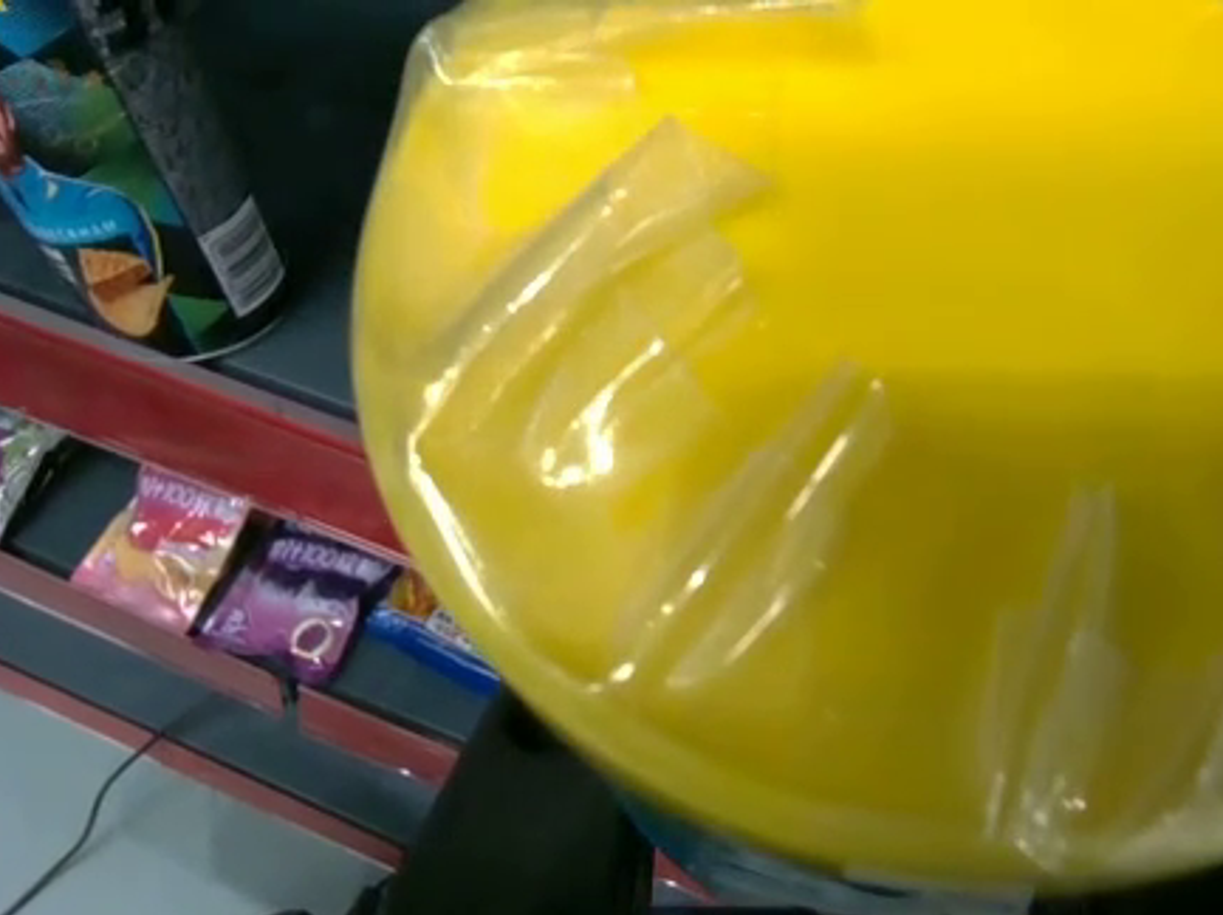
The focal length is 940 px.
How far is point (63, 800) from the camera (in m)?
1.110
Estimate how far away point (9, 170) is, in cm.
25.1
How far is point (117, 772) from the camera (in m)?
1.122
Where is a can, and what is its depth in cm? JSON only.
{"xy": [60, 80], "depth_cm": 23.3}
